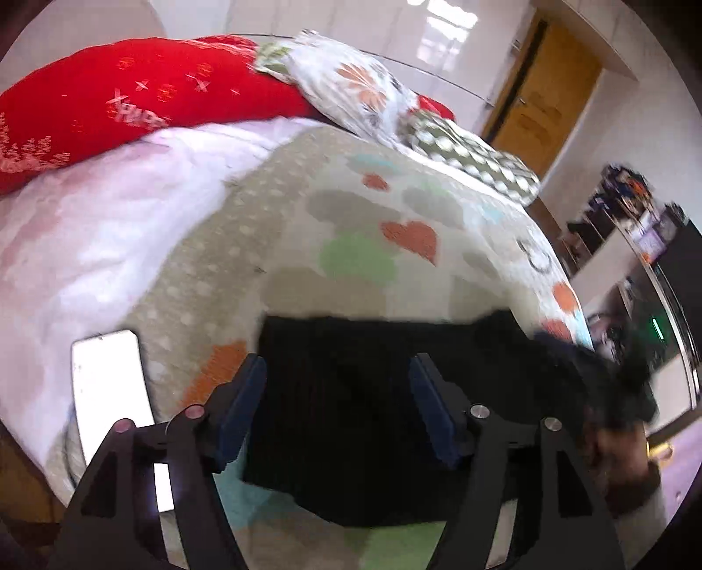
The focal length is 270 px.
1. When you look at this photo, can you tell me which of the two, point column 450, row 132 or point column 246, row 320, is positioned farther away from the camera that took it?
point column 450, row 132
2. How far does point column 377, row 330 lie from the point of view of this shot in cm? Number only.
22.5
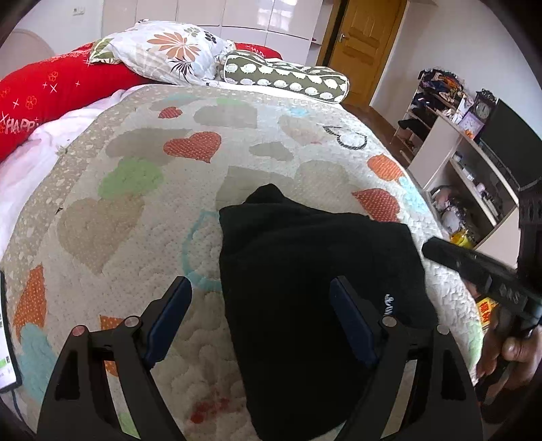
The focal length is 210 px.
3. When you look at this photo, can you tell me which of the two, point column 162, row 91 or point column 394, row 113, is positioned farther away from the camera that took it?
point column 394, row 113
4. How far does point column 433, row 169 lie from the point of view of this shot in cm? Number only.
110.9
